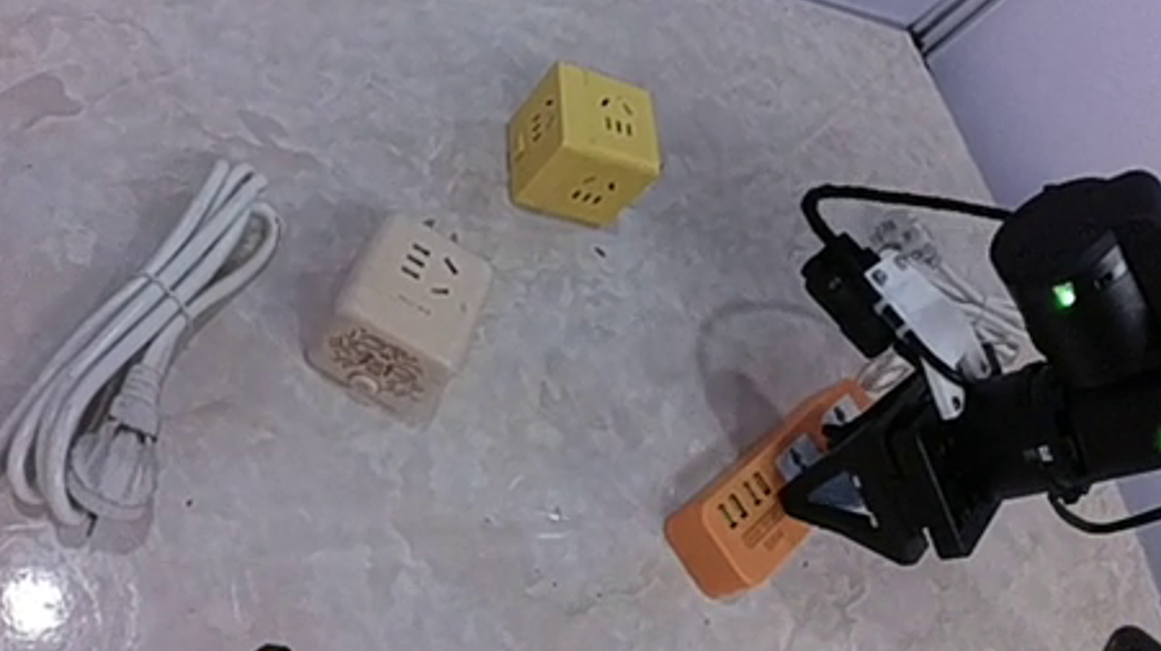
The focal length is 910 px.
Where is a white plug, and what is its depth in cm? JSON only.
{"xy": [395, 335], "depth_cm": 33.7}
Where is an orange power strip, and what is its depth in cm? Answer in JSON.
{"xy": [732, 536], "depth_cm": 41.8}
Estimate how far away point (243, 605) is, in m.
0.298
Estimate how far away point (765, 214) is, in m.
0.609
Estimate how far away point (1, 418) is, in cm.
27.1
